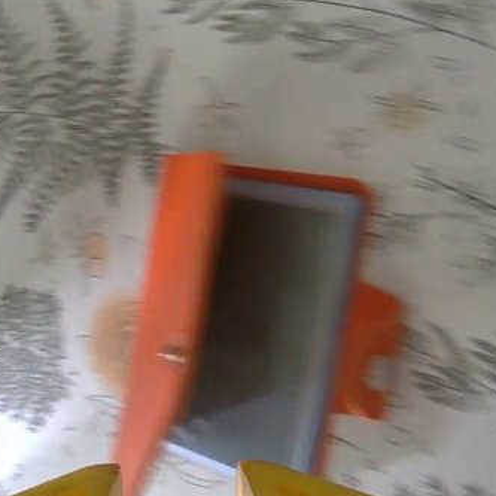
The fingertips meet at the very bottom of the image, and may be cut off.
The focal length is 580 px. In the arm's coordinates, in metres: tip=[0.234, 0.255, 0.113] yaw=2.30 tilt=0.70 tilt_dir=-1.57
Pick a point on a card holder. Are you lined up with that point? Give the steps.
Card holder: at (267, 315)
Spot straight below the gripper: (346, 387)
Offset right in the image ≈ -0.023 m
Offset up in the image ≈ 0.022 m
Image right, in the arm's axes = (cos(yaw), sin(yaw)) = (cos(2.30), sin(2.30)) = (-0.666, 0.746)
Image up, in the arm's axes = (-sin(yaw), cos(yaw)) = (-0.746, -0.666)
Move = offset right * image right + offset up * image up = -0.023 * (-0.666, 0.746) + 0.022 * (-0.746, -0.666) = (-0.001, -0.032) m
Goal = tip + move = (0.234, 0.255) + (-0.001, -0.032) = (0.233, 0.223) m
Distance to move = sqrt((-0.001)^2 + (-0.032)^2) = 0.032 m
Lined up (within 0.02 m)? 0.032 >= 0.02, so no
